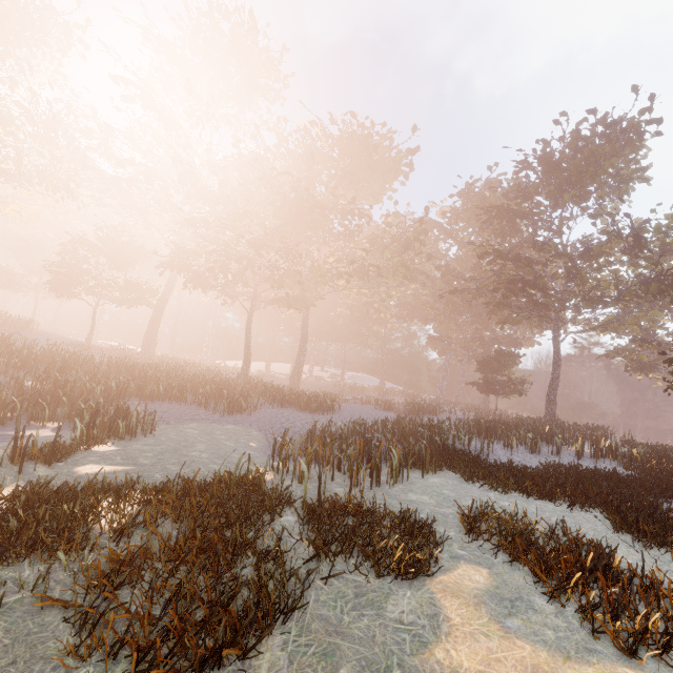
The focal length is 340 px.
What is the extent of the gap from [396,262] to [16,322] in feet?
127

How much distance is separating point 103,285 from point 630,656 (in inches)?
1659

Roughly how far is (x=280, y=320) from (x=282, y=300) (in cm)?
3066

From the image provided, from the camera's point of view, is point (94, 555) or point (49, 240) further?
point (49, 240)

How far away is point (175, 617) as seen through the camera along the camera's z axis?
3340mm

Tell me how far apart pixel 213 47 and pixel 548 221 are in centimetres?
3801

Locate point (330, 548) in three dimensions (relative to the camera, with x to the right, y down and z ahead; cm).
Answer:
(-9, 336, 534)

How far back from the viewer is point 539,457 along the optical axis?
52.7 feet

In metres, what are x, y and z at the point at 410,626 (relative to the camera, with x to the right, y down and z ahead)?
(0.88, 3.44, 3.99)

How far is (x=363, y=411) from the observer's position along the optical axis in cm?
3147

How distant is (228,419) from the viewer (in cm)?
1923

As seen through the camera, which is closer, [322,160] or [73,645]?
[73,645]

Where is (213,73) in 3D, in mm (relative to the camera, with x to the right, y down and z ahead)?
(-13755, -29576, 37781)

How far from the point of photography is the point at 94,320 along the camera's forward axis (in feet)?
117

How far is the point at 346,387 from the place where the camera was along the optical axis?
57.2 meters

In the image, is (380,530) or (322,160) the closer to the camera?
(380,530)

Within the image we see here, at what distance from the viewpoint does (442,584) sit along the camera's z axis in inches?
193

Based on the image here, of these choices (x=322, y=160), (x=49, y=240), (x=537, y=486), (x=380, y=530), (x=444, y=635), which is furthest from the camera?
(x=49, y=240)

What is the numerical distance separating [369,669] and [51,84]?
3438 centimetres

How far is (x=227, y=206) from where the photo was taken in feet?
97.9

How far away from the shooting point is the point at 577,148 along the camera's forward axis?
95.4ft

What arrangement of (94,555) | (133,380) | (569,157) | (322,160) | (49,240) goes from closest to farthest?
(94,555)
(133,380)
(569,157)
(322,160)
(49,240)

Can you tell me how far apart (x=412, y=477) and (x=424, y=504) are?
9.55ft
